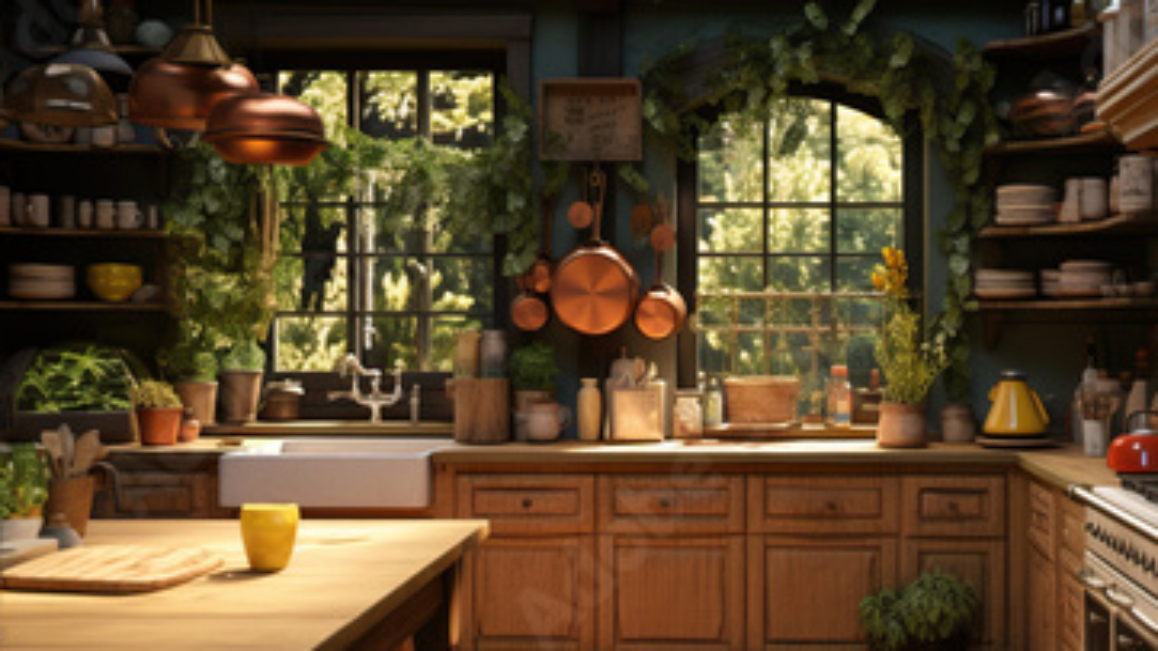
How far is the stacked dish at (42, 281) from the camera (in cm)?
593.9
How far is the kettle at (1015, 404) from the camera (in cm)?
556.4
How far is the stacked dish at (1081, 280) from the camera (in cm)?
567.2
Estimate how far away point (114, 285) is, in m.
6.05
